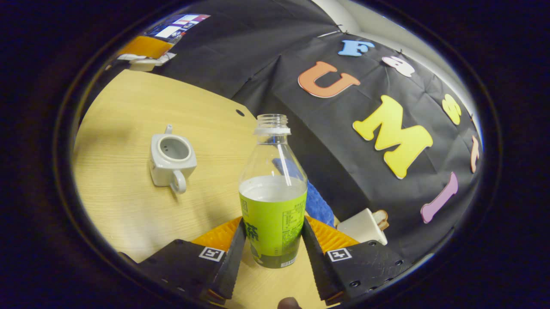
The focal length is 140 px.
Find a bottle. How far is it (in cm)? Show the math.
Location: (273, 178)
Opposite edges: (239, 191), (306, 191)
Size in pixels = 306 - 239 = 67 px
Real size ≈ 5.3 cm
Depth = focal length · real size / size in pixels = 140 · 5.3 / 67 = 11.1 cm
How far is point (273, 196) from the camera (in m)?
0.10
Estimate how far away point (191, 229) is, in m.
0.15
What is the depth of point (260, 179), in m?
0.10
